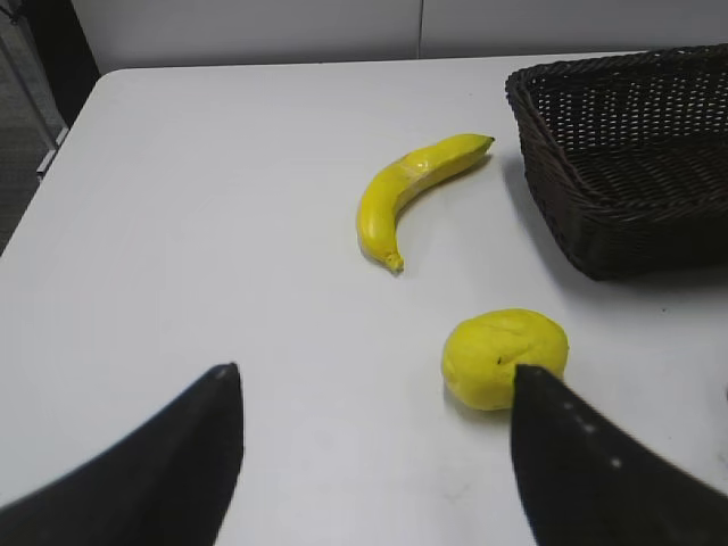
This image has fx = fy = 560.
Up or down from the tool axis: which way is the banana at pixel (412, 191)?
Down.
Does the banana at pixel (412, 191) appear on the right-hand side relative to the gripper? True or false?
True.
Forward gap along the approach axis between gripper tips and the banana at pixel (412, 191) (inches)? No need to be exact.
16 in.
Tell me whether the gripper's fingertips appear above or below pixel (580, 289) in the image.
Below.
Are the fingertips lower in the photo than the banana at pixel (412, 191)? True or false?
True.
